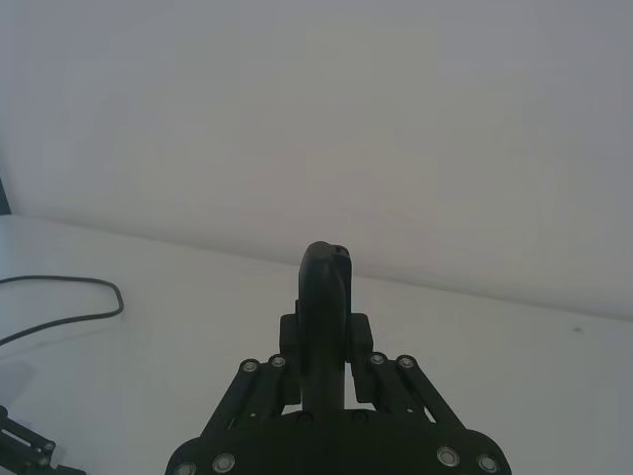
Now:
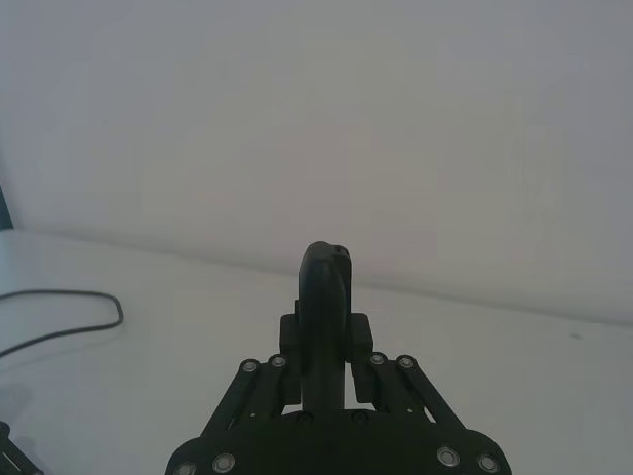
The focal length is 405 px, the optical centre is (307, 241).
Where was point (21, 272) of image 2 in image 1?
[20, 258]
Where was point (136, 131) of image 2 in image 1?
[137, 119]
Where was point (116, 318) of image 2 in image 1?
[116, 306]
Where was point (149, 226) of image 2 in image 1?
[149, 214]
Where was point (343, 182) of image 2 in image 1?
[345, 173]
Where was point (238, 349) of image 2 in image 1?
[239, 338]
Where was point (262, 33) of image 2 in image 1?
[266, 20]
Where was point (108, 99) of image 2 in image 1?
[109, 85]
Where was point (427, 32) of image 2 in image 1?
[433, 22]
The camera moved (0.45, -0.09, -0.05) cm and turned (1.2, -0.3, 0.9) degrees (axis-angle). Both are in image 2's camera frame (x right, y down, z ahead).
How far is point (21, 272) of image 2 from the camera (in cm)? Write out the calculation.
Same point in image 1: (20, 258)
Lens distortion: small
Corrected for the turn = (20, 258) rotated by (-1.2, 0.3, -0.9) degrees = (23, 271)
Disparity in x = 23 − 21 = 2 px, too small to triangulate
Depth by eye ≈ 56.3 cm
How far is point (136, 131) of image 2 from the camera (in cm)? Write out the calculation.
Same point in image 1: (137, 119)
Lens distortion: small
Corrected for the turn = (137, 119) rotated by (-1.2, 0.3, -0.9) degrees = (139, 131)
Disparity in x = 139 − 136 = 3 px, too small to triangulate
Depth by eye ≈ 58.9 cm
